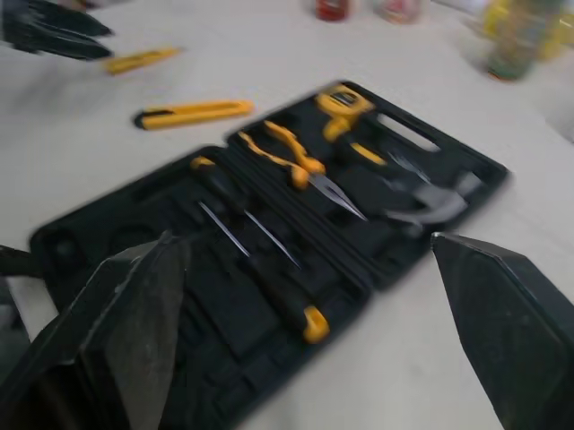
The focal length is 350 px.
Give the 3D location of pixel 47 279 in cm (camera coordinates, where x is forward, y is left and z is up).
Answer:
(27.0, 18.6, -5.0)

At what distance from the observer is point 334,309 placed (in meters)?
0.266

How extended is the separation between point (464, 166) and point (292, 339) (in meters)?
0.242

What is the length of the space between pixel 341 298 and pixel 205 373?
11.1 cm

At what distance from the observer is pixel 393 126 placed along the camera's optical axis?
0.398 meters

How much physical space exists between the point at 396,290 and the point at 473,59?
443mm

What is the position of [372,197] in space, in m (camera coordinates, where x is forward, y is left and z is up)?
(0.320, -0.078, 0.017)

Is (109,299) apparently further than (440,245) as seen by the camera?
No

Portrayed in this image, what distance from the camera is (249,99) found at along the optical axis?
1.540ft

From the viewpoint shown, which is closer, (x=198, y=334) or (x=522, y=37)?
(x=198, y=334)

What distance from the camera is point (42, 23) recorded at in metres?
0.386

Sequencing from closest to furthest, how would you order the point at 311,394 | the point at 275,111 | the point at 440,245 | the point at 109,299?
1. the point at 109,299
2. the point at 440,245
3. the point at 311,394
4. the point at 275,111

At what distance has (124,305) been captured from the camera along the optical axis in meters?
0.060

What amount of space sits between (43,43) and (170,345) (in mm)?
450

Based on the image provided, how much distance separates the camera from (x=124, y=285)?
6.4 centimetres

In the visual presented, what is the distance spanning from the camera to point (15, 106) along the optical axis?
0.463 m

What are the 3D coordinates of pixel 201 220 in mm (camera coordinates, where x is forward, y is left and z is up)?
(317, 77, -4)

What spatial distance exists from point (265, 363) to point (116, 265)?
0.197m

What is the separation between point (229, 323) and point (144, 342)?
0.641 ft

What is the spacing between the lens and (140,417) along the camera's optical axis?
65 mm

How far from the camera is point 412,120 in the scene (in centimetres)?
39.3

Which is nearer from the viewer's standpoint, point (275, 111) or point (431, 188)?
point (431, 188)

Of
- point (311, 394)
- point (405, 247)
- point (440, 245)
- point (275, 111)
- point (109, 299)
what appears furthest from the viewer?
point (275, 111)
